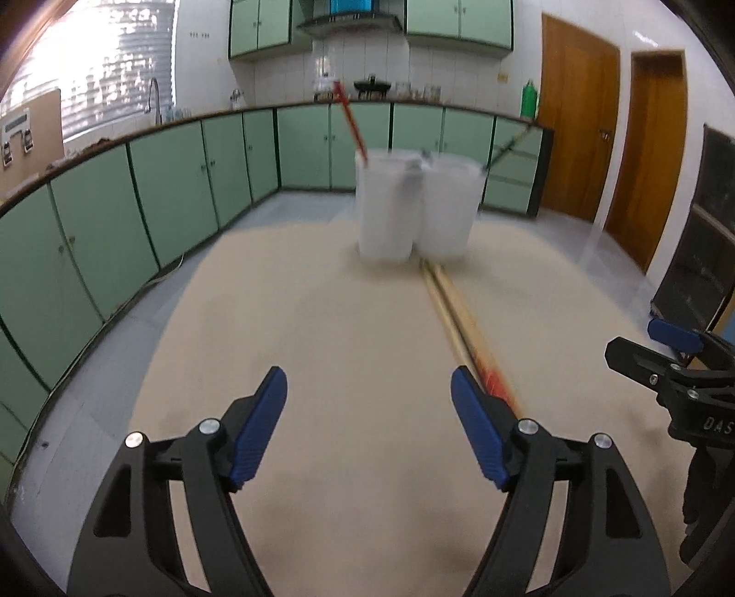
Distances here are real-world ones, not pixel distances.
- Calculate the distance from pixel (514, 232) to pixel (581, 209).
- About 2.684 metres, straight-line.
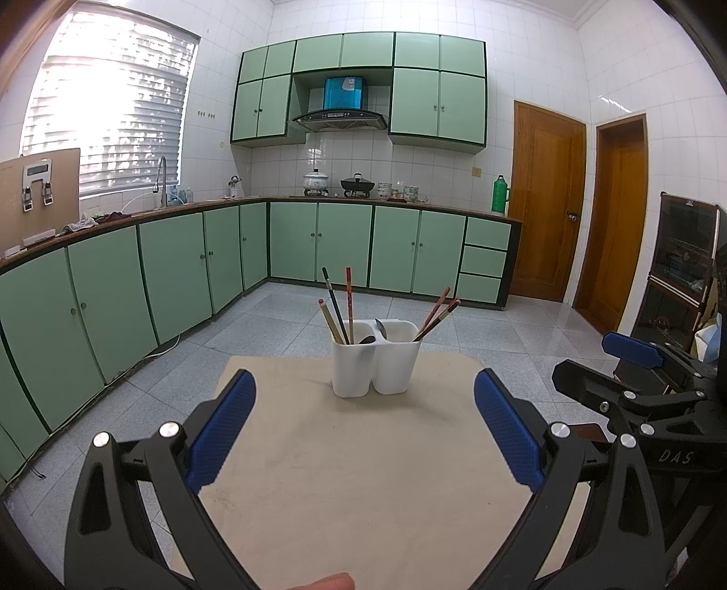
- Calculate the distance from the beige table at pixel (346, 481) to the green flask at pixel (500, 195).
- About 2.359 metres, straight-line.
